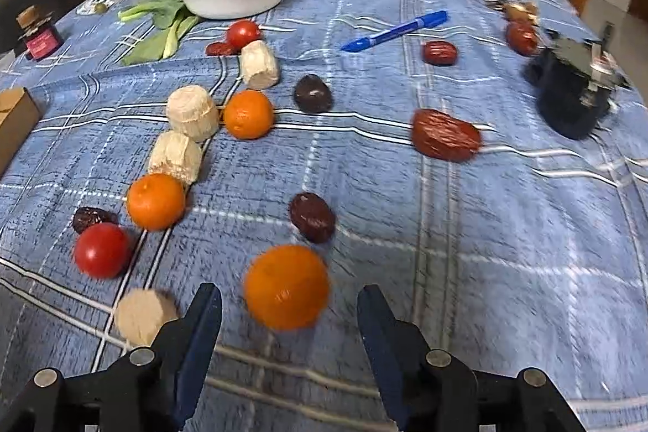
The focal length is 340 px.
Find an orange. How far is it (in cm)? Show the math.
Location: (287, 281)
Opposite edges: (243, 290), (329, 285)
Span in pixels = √((329 - 243)² + (290 - 285)²) = 86 px
Physical span ≈ 3.5 cm
Depth = focal length × physical span / span in pixels = 340 × 3.5 / 86 = 13.8 cm
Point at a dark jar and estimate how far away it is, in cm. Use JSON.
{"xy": [42, 39], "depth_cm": 38.2}
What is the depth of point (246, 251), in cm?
16.9
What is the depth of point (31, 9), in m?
0.344
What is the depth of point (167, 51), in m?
0.297
